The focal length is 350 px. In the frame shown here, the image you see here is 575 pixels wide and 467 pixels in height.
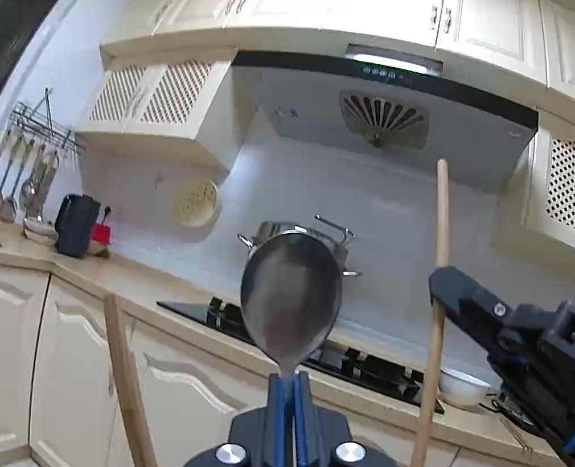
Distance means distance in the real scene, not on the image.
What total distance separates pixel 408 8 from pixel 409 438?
1240mm

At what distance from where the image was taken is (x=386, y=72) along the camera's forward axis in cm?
84.1

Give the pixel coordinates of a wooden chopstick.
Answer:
[432, 356]

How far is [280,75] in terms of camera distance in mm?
978

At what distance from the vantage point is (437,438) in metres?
0.552

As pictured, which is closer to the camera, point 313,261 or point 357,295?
point 313,261

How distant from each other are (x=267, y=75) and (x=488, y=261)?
96.4 centimetres

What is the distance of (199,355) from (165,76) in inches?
45.32

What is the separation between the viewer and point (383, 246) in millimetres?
1232

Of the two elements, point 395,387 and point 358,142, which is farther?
point 358,142

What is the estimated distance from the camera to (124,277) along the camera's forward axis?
1.111 meters

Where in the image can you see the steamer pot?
(327,239)

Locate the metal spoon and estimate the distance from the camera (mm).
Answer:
[291, 299], 141 mm

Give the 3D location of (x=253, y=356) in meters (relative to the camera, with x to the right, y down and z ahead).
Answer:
(-0.070, 0.251, 0.686)

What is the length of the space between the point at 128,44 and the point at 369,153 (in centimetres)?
119.0

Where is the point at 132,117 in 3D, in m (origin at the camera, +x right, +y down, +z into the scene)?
(-0.633, -0.507, 1.308)

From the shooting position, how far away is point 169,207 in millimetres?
1518

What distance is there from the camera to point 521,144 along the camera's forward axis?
2.597 ft

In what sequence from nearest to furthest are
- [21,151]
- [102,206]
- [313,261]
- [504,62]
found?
1. [313,261]
2. [504,62]
3. [21,151]
4. [102,206]

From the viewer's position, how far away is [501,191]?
1.097m
